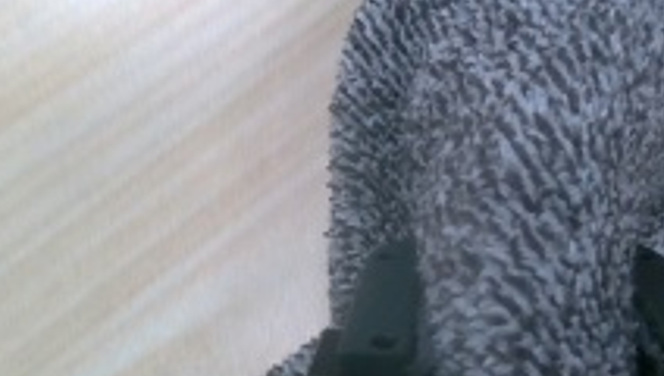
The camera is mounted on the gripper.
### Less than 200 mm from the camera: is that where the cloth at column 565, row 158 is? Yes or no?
yes

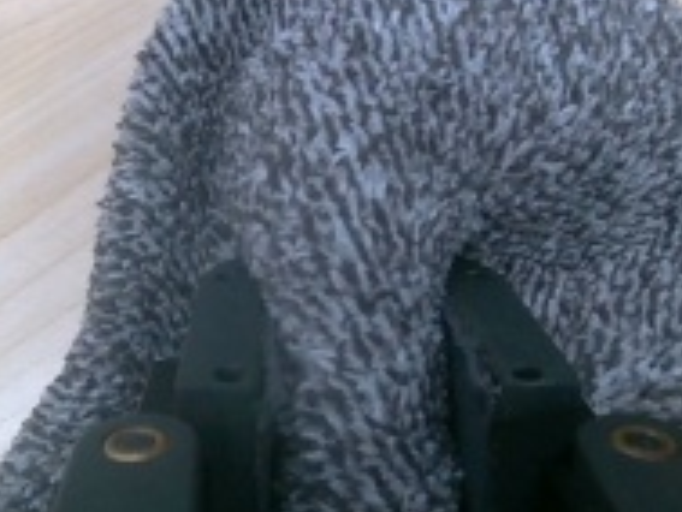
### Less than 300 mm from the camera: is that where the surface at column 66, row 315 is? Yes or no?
yes

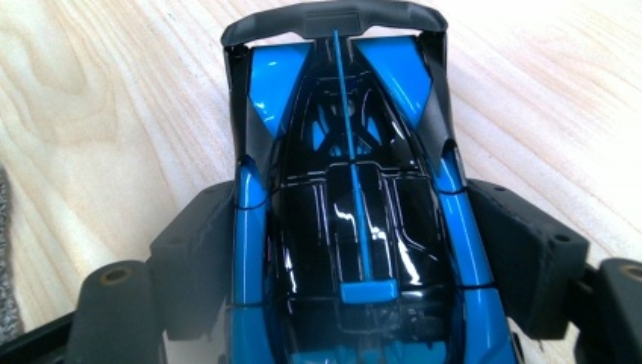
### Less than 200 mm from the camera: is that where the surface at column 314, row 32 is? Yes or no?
yes

